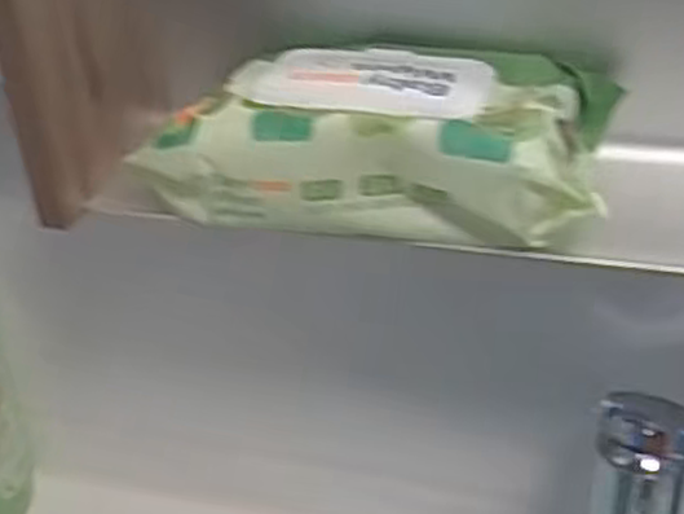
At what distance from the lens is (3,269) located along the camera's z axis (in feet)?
2.049

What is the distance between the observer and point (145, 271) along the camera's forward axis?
922mm

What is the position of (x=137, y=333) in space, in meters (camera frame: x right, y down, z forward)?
(-0.202, 0.075, 0.926)

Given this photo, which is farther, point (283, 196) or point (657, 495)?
point (657, 495)

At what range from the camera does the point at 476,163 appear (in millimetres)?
342

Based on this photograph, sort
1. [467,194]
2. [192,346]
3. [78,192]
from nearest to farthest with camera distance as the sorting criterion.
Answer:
1. [467,194]
2. [78,192]
3. [192,346]

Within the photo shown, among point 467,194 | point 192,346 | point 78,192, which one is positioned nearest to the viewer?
point 467,194

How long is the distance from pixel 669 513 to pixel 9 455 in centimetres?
45.0

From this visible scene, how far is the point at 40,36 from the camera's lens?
0.387 m

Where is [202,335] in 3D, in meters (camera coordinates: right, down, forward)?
(-0.140, 0.079, 0.936)

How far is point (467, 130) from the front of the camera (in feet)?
1.140

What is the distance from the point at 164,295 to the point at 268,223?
57.1 centimetres

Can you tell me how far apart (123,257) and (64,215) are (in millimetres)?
503

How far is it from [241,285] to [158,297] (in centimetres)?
8.2

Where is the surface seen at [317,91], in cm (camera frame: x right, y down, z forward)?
(-1.0, -6.9, 38.7)

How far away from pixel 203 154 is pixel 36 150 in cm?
8.1

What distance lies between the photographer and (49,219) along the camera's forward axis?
0.418 meters

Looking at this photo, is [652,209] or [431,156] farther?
[652,209]

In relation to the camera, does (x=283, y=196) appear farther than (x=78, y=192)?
No

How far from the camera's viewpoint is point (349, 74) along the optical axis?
391mm

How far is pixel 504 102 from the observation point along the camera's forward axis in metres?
0.368

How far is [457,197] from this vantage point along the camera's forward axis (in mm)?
350
